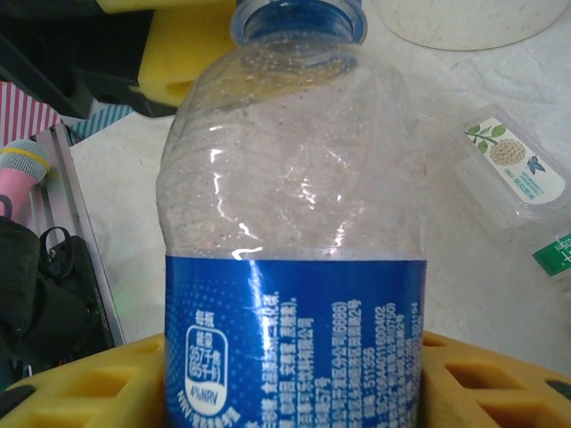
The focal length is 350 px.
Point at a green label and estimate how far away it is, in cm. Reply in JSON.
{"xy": [554, 258], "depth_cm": 23.9}
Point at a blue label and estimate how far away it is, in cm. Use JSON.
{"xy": [278, 343], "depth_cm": 5.1}
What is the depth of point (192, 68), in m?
0.094
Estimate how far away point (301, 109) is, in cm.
6.6
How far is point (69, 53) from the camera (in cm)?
9.4
